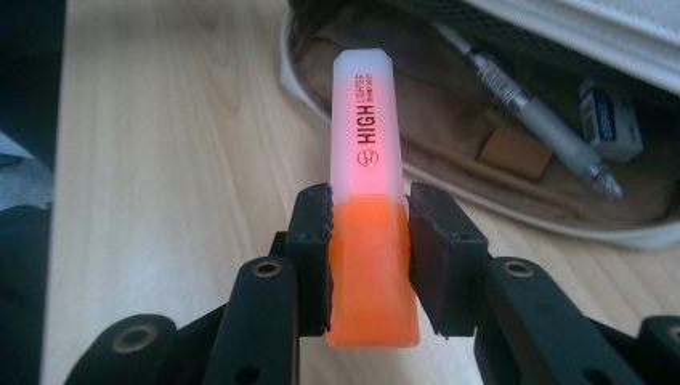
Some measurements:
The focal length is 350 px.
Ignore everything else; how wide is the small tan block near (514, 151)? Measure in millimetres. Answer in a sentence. The width of the small tan block near (514, 151) is 26 millimetres.
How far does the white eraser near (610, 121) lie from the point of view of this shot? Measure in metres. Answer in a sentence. The depth of the white eraser near (610, 121) is 0.154 metres.
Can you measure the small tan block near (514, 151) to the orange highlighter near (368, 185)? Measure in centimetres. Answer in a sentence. Between the small tan block near (514, 151) and the orange highlighter near (368, 185), the distance is 9.6 centimetres.
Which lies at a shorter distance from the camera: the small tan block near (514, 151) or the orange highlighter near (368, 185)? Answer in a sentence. Between the small tan block near (514, 151) and the orange highlighter near (368, 185), the one closer to the camera is the orange highlighter.
